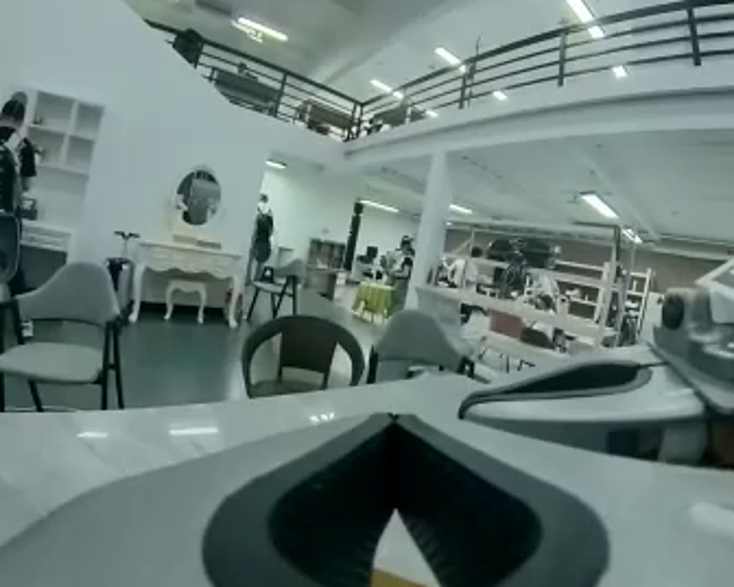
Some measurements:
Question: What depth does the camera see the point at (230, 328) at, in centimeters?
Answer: About 316.4 centimeters

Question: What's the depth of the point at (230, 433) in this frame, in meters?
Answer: About 0.528 meters

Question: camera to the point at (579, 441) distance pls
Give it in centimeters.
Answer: About 11.5 centimeters

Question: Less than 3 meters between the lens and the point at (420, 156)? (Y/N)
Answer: N

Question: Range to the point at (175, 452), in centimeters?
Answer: About 44.3 centimeters

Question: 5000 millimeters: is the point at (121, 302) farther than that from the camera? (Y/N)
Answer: N

